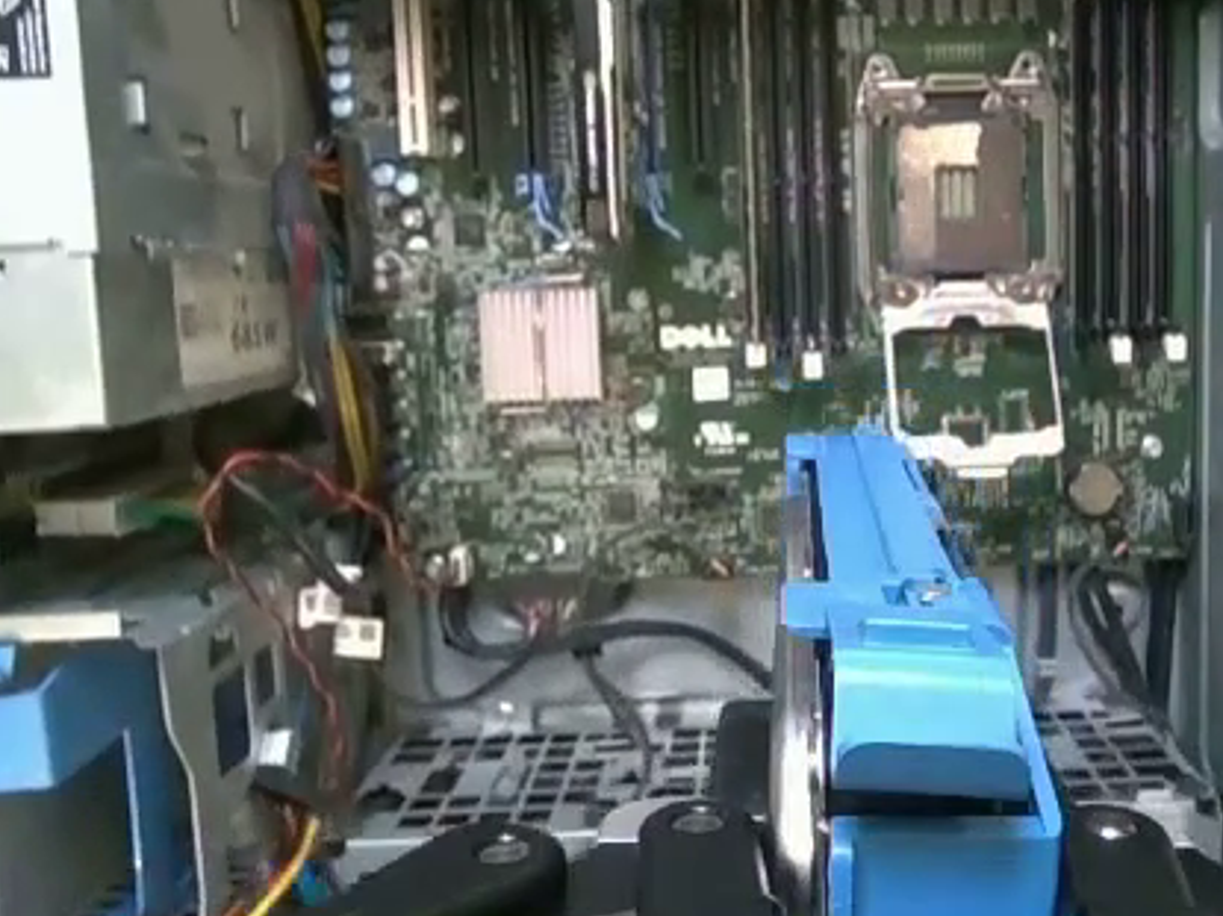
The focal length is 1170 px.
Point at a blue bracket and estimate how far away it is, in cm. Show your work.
Location: (941, 888)
Endpoints: (828, 749), (1036, 727)
Span in pixels = sqrt((1036 - 828)**2 + (749 - 727)**2) = 209 px
Actual span ~ 2.0 cm
Depth = focal length * actual span / span in pixels = 1170 * 2.0 / 209 = 11.2 cm
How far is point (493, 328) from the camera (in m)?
0.42
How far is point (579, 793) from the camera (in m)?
0.40
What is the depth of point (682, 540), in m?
0.44
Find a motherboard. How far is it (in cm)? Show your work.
Location: (764, 107)
Endpoints: (347, 152), (1192, 118)
Span in pixels = sqrt((1192 - 347)**2 + (152 - 118)**2) = 846 px
Actual span ~ 30.9 cm
Depth = focal length * actual span / span in pixels = 1170 * 30.9 / 846 = 42.7 cm
